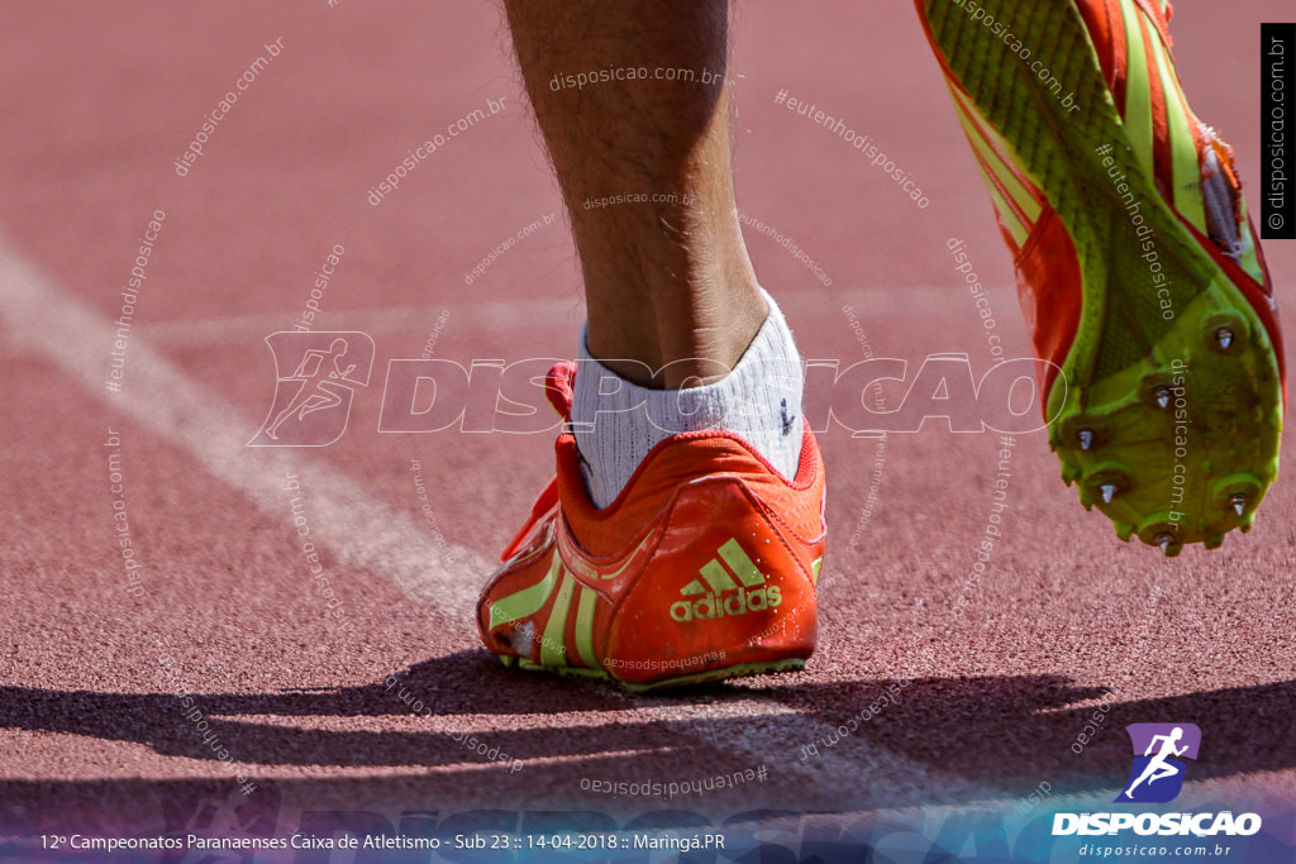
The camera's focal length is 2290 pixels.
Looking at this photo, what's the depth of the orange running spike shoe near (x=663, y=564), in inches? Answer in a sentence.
Looking through the camera, the orange running spike shoe near (x=663, y=564) is about 37 inches away.
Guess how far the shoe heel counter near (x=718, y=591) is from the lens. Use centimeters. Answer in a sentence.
The distance between the lens and the shoe heel counter near (x=718, y=591) is 93 centimeters.
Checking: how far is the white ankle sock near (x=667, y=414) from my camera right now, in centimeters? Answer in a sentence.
The white ankle sock near (x=667, y=414) lies at roughly 93 centimeters from the camera.
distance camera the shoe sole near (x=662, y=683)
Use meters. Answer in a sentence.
The shoe sole near (x=662, y=683) is at a depth of 0.94 meters.
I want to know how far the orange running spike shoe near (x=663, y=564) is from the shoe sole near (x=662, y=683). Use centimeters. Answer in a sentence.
The distance separating the orange running spike shoe near (x=663, y=564) and the shoe sole near (x=662, y=683) is roughly 5 centimeters.
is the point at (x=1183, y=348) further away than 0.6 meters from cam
yes
